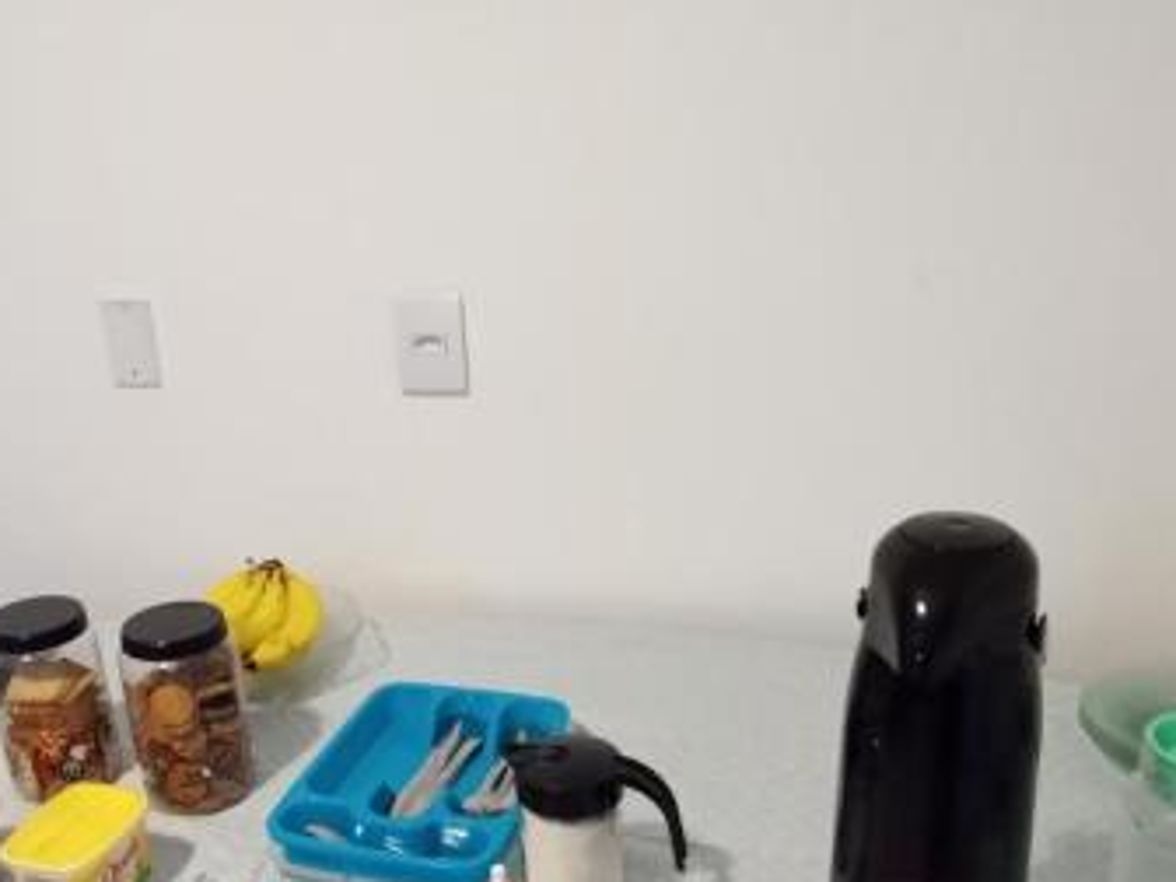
Next: the glass jar with cookies at (187, 705) or the black thermos, which is closer to the camera?
Answer: The black thermos.
Would you say the plastic food container at (47, 694) lies more than 0.61m from where the camera is?
Answer: Yes.
Is pixel (887, 848) more in the foreground than pixel (19, 306)?
Answer: Yes.
What depth does the camera see pixel (1079, 68) at?
Answer: 1.39m.
depth of pixel (789, 439)
Answer: 1.62m.
how far pixel (789, 439) from the plastic food container at (47, 694)
Answer: 0.78m.
Straight-line distance, the black thermos at (936, 789) to the glass jar with cookies at (187, 705)?
Answer: 0.66m.
